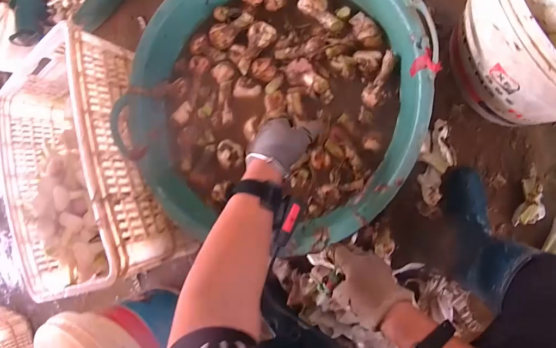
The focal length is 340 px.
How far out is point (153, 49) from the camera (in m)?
0.590

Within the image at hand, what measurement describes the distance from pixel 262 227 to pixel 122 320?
0.396 meters

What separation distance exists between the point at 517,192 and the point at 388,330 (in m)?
0.409

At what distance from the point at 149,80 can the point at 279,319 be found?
53.2cm

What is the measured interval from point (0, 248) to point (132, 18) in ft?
3.607

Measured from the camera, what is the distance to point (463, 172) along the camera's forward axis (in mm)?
541

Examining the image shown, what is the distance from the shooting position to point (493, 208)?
0.555 m

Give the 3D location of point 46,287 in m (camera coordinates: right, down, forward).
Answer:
(-0.527, 0.263, 0.601)

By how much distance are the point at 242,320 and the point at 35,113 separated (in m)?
0.820

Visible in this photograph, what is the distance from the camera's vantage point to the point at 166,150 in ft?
2.061

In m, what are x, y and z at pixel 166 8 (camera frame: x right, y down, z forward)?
(-0.215, -0.317, 0.563)

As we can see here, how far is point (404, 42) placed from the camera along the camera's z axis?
461mm

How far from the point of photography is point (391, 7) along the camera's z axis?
1.503ft

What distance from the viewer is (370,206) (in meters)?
0.459

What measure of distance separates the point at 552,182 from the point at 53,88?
1220mm

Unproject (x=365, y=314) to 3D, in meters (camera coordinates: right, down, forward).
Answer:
(0.102, 0.164, 0.360)

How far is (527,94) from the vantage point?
339mm

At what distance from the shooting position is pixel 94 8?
691mm
